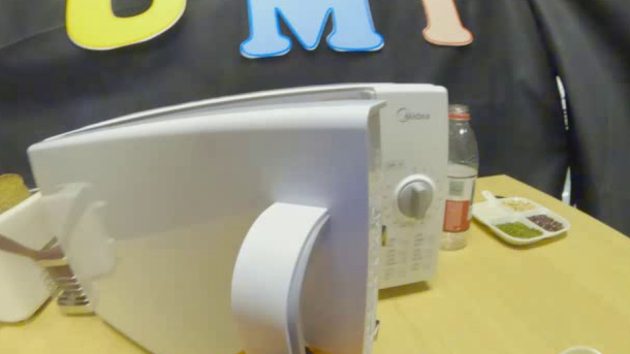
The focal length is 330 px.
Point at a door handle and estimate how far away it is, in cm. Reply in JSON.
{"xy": [277, 291], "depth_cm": 10.1}
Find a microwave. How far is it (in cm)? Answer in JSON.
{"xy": [242, 197], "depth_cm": 13.0}
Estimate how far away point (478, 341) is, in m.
0.29
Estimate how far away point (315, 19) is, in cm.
71.4
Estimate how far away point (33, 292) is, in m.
0.40
